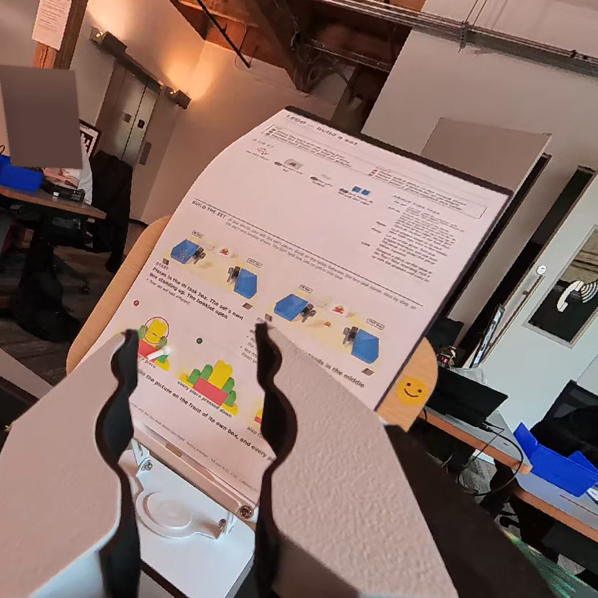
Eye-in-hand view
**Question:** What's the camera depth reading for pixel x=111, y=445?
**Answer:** About 90 mm from the camera.

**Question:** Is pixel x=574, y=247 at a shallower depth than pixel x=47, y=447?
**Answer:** no

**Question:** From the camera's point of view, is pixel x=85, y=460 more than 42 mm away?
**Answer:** yes

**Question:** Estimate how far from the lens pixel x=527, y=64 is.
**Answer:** About 4295 mm from the camera.

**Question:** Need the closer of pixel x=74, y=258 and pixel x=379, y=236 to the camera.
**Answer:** Pixel x=379, y=236, it seems.

